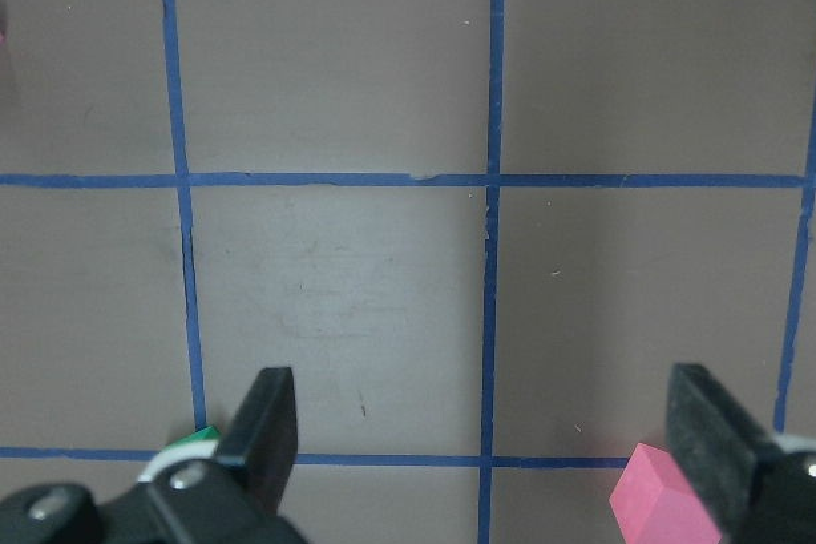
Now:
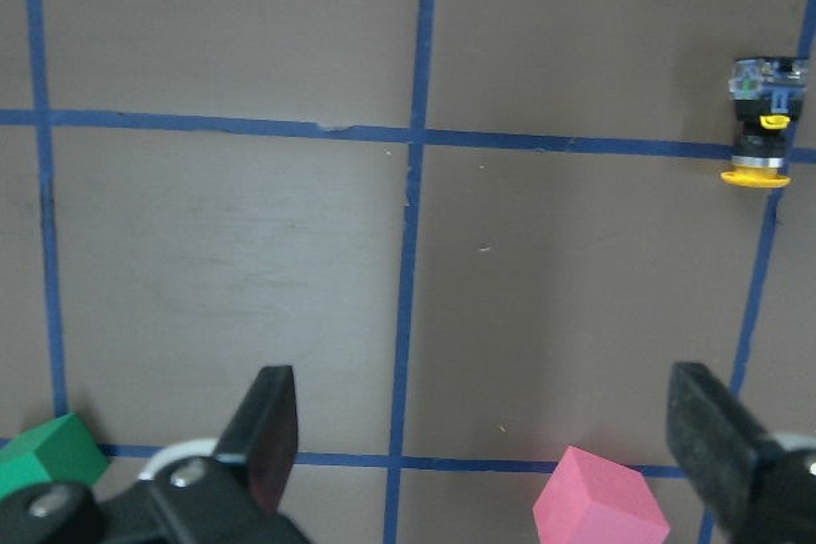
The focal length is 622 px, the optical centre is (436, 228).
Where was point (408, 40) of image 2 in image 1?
[484, 102]
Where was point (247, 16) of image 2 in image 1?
[352, 90]
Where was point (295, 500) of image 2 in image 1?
[400, 497]
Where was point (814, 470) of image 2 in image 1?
on the gripper
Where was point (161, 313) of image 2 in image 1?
[282, 338]
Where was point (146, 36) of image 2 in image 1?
[270, 111]
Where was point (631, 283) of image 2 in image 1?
[684, 297]
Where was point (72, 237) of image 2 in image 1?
[209, 278]
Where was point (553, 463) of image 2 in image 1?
[626, 458]
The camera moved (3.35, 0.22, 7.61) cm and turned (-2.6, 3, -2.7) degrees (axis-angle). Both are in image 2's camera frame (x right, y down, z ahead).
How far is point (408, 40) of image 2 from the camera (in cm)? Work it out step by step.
Same point in image 1: (484, 102)
Lens distortion: small
Corrected for the turn = (484, 102) rotated by (2.6, -3, 2.7) degrees = (458, 74)
Parallax in x = 458 - 408 = 50 px
Pixels from centre = 458 - 436 = 22 px
Depth = (focal length × move right - pixels from centre × move ahead) / parallax = (622 × 3.35 - 22 × 7.61) / 50 = (2083.7 - 167.42) / 50 = 1916.28 / 50 = 38.3 cm
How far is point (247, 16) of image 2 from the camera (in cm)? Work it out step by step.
Same point in image 1: (352, 90)
Lens distortion: small
Corrected for the turn = (352, 90) rotated by (2.6, -3, 2.7) degrees = (325, 54)
Parallax in x = 325 - 247 = 78 px
Pixels from centre = 325 - 436 = -111 px
Depth = (focal length × move right - pixels from centre × move ahead) / parallax = (622 × 3.35 - (-111) × 7.61) / 78 = (2083.7 - (-844.71)) / 78 = 2928.41 / 78 = 37.5 cm
